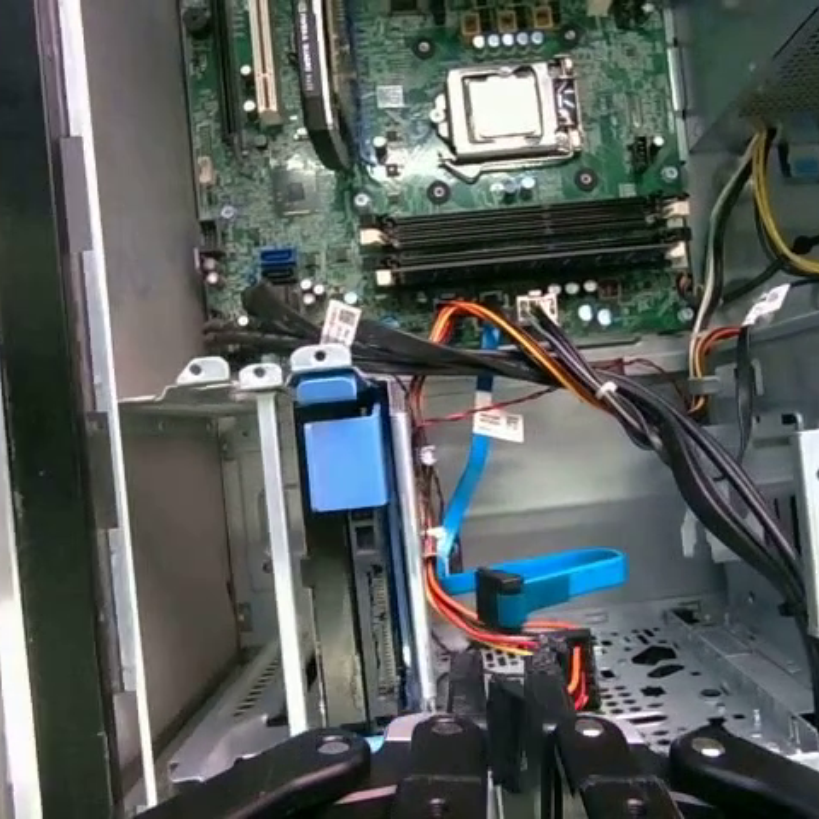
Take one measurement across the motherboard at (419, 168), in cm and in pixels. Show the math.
Real size ≈ 24.1 cm
Edge pixels: (195, 168), (679, 168)
Apparent size = 679 - 195 = 484 px
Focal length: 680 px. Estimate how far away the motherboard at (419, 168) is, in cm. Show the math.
Depth = focal length * real size / apparent size = 680 * 24.1 / 484 = 33.9 cm
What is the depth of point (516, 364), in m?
0.288
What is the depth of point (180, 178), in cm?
31.7
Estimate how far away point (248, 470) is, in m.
0.346
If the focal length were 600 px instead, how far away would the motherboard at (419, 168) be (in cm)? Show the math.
Depth = focal length * real size / apparent size = 600 * 24.1 / 484 = 29.9 cm
